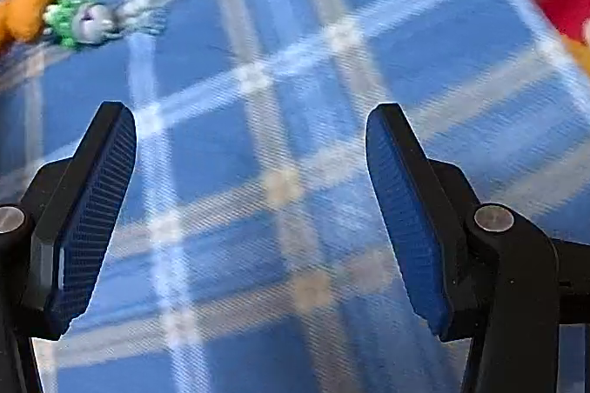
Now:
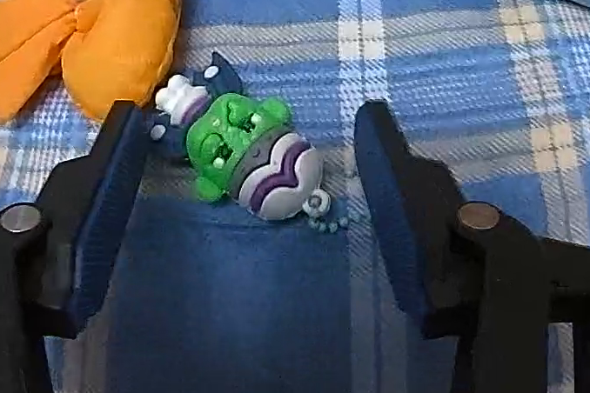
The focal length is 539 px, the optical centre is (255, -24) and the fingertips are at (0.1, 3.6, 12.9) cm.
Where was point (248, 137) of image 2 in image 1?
[74, 8]
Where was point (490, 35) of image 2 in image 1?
out of view
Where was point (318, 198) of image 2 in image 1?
[106, 23]
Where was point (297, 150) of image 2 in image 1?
[92, 5]
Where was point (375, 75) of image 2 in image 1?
out of view
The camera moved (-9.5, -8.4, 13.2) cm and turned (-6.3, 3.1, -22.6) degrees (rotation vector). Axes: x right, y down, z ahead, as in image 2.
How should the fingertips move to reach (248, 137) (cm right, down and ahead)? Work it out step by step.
Same point in image 1: (74, 8)
Lens distortion: small
With the camera's turn undone = (74, 8) rotated by (6.3, -3.1, 22.6) degrees = (54, -130)
Shift in y = -130 - 137 = -267 px
Pixels from centre = -130 - (-24) = -106 px
Depth = (focal length * move down - pixels from centre * move ahead) / shift = (539 * (-8.4) - (-106) * 13.2) / (-267) = (-4527.6 - (-1399.2)) / (-267) = -3128.4 / (-267) = 11.7 cm
Right of the camera = (x - centre x) * depth / focal length = (248 - 255) * 11.7 / 539 = -0.2 cm
Down from the camera = (y - centre y) * depth / focal length = (137 - (-24)) * 11.7 / 539 = 3.5 cm
From the fingertips = (right, down, depth) - fingertips = (-0.2, 3.5, 11.7) - (0.1, 3.6, 12.9) = (-0.3, -0.1, -1.2) cm
Between the fingers? yes
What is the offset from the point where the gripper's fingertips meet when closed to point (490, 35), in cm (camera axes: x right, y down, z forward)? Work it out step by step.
Same point in image 1: out of view, so can't triangulate
Depth ≈ 13.9 cm
Right of the camera ≈ 6.5 cm
Down from the camera ≈ 1.6 cm
From the fingertips = (right, down, depth) - fingertips = (6.5, 1.6, 13.9) - (0.1, 3.6, 12.9) = (6.4, -2.0, 1.0) cm
Between the fingers? no
